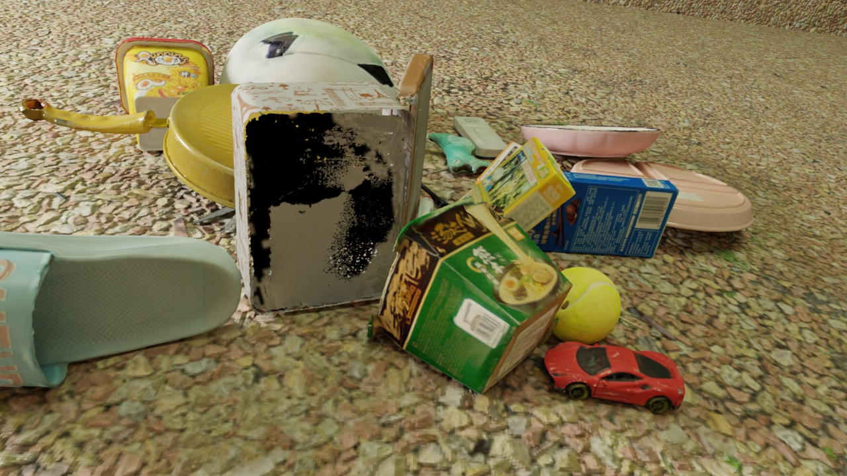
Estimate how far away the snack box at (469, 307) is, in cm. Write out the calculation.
Edges: (394, 248), (550, 331)
Physical size ≈ 13.6 cm
Size in the image = sqrt((550 - 394)^2 + (331 - 248)^2) = 177 px
Focal length ≈ 610 px
Distance = focal length * physical size / size in the image = 610 * 13.6 / 177 = 46.9 cm
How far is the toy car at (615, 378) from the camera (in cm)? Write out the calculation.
Edges: (543, 362), (685, 388)
Physical size ≈ 11.1 cm
Size in the image = sqrt((685 - 543)^2 + (388 - 362)^2) = 144 px
Distance = focal length * physical size / size in the image = 610 * 11.1 / 144 = 47.0 cm
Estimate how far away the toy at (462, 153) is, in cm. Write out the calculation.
Edges: (427, 136), (489, 164)
Physical size ≈ 9.1 cm
Size in the image = sqrt((489 - 427)^2 + (164 - 136)^2) = 68 px
Distance = focal length * physical size / size in the image = 610 * 9.1 / 68 = 81.6 cm
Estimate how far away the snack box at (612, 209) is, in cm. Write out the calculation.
Edges: (527, 231), (658, 243)
Physical size ≈ 13.9 cm
Size in the image = sqrt((658 - 527)^2 + (243 - 231)^2) = 132 px
Distance = focal length * physical size / size in the image = 610 * 13.9 / 132 = 64.2 cm
